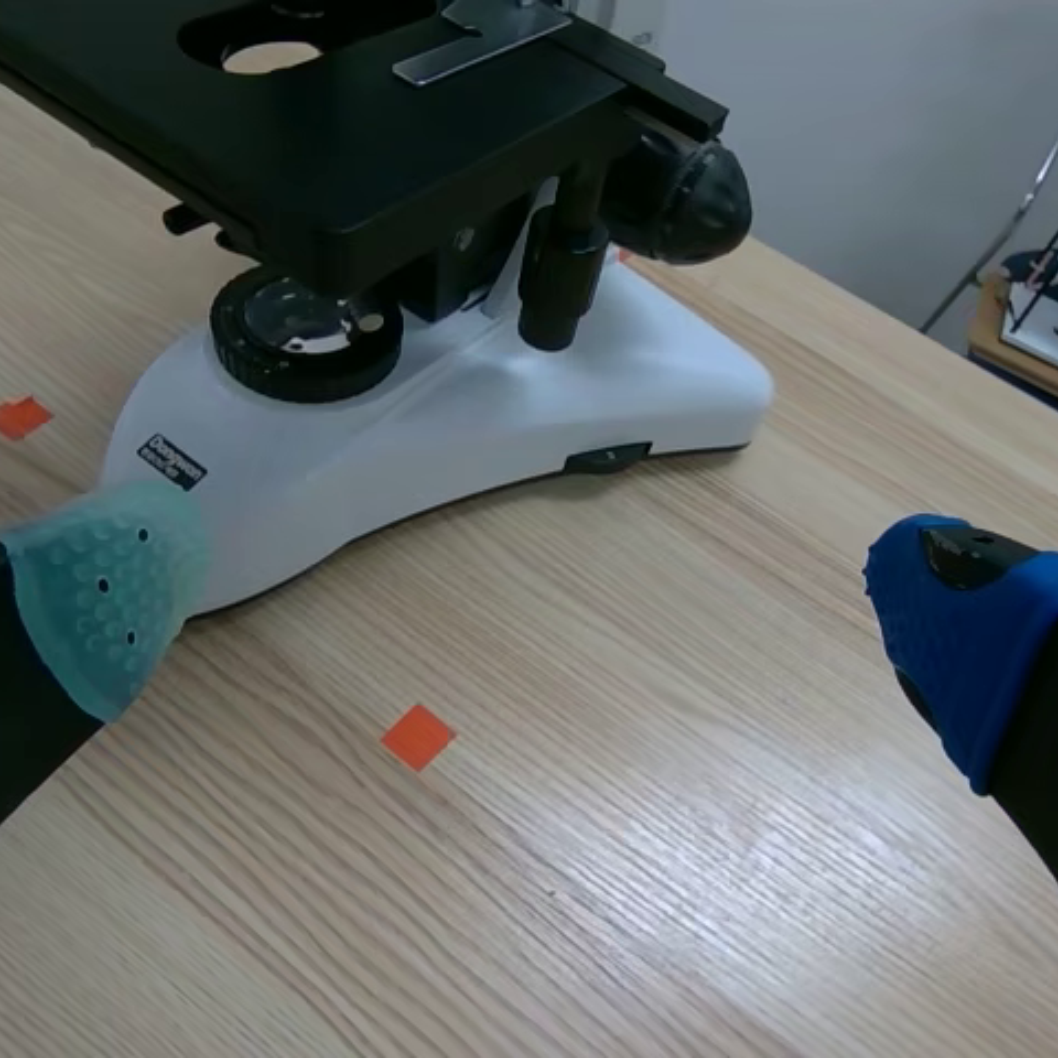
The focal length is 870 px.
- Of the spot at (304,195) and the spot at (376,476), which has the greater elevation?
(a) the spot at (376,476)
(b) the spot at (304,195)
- b
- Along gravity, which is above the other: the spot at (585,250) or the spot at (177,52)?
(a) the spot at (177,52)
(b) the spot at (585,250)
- a
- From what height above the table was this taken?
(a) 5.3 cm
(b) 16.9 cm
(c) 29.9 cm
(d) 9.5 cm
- c
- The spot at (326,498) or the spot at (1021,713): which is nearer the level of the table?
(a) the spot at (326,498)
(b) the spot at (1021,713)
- a
